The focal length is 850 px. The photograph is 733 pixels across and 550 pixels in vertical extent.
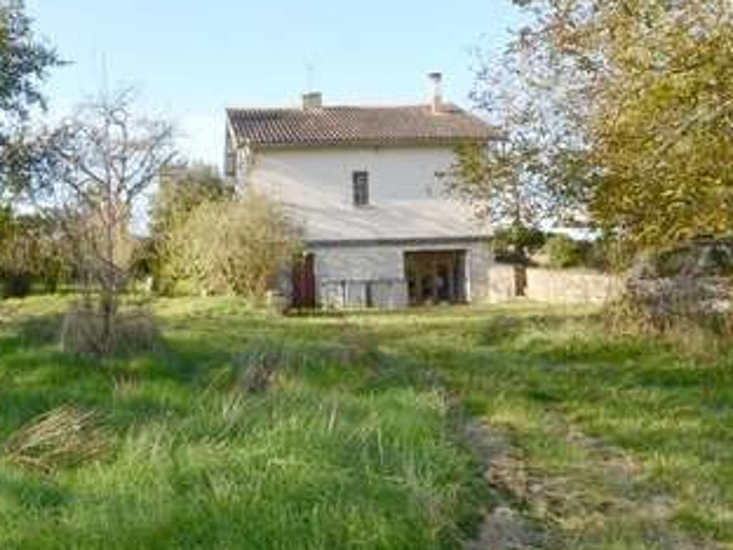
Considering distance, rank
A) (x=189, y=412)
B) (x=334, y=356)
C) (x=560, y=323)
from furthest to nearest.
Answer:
(x=560, y=323) > (x=334, y=356) > (x=189, y=412)

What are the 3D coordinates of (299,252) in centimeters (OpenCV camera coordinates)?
(-219, -73, 2616)

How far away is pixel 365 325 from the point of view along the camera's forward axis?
1885 cm

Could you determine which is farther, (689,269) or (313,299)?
(313,299)

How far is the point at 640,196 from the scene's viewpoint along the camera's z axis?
11.4 m

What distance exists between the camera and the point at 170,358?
9.71m

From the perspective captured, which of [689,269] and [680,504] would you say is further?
[689,269]

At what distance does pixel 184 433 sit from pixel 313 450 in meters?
1.08

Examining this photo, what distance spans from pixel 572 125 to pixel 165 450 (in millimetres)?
9588

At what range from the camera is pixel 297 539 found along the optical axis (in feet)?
14.2

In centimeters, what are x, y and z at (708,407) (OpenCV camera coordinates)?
(296, 114, 874)

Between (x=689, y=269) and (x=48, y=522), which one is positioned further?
(x=689, y=269)

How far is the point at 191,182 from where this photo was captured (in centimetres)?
3558

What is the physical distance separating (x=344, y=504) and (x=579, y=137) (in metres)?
9.81

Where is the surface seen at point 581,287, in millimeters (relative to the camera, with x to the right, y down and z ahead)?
(5732, 225, 26029)

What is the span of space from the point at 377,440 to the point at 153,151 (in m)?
30.2

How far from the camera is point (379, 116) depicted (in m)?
31.5

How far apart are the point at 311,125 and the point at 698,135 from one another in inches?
797

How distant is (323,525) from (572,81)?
10191 mm

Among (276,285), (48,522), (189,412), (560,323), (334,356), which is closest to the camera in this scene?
(48,522)

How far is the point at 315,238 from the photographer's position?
28930 mm

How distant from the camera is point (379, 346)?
13.0 m

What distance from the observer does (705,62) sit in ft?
35.5
